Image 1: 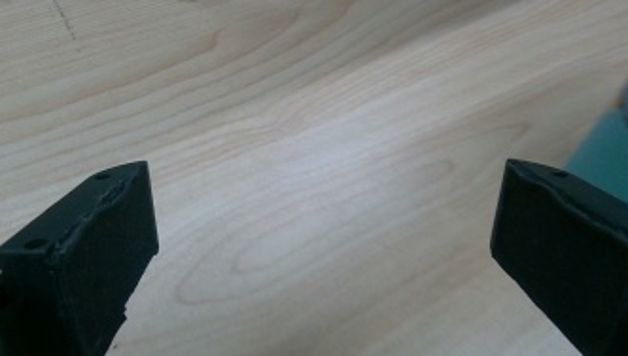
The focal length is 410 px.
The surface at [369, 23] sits 9.7 inches from the camera.
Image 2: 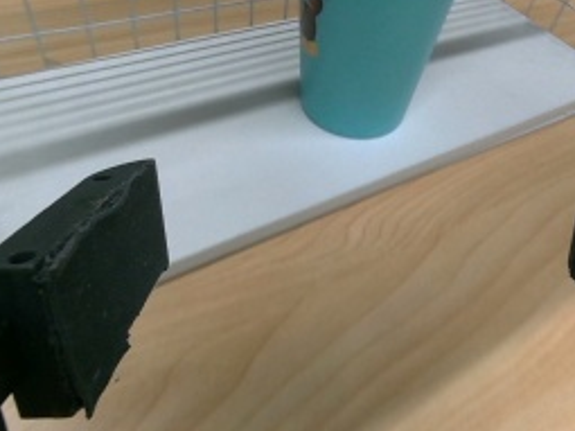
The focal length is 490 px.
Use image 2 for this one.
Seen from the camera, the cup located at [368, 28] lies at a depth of 8.3 inches.
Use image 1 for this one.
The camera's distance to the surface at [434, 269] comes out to 6.3 inches.
